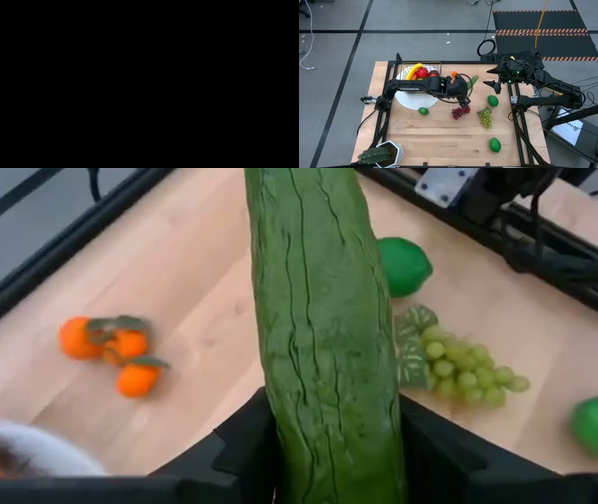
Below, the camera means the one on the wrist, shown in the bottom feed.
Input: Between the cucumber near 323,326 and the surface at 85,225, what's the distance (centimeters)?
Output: 43.8 cm
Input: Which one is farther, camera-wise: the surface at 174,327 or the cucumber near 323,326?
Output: the surface at 174,327
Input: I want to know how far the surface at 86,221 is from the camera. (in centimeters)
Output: 41.4 cm
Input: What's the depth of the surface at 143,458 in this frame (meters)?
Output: 0.340 m
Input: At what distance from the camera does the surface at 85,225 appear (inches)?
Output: 16.1 in
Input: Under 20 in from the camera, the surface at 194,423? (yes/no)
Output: yes
